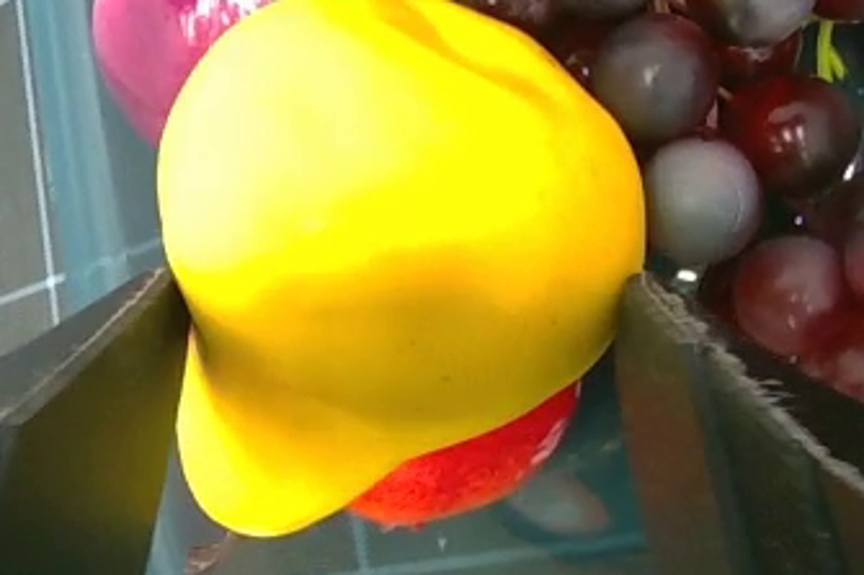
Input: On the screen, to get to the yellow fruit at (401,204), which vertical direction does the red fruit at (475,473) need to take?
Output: up
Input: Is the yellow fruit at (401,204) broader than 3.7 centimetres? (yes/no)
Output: yes
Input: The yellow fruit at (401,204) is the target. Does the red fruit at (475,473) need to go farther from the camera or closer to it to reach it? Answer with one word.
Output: closer
